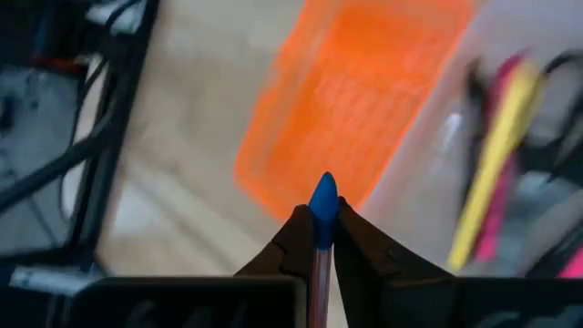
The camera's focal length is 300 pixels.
Prompt: the yellow pen near (x=493, y=155) or the spot at pixel (x=230, y=30) nearer to camera
1: the yellow pen near (x=493, y=155)
2: the spot at pixel (x=230, y=30)
Response: 1

Prompt: Give me the depth of the spot at pixel (x=389, y=252).
1: 5.0 inches
2: 2.7 inches
Response: 2

Prompt: Any idea how far the spot at pixel (x=38, y=141) is from the yellow pen near (x=493, y=155)?
1: 327.7 inches
2: 119.2 inches
3: 197.7 inches
Response: 2

Prompt: Say the depth of the spot at pixel (x=404, y=76).
1: 92.3 inches
2: 43.0 inches
3: 20.0 inches
4: 9.3 inches
Response: 4

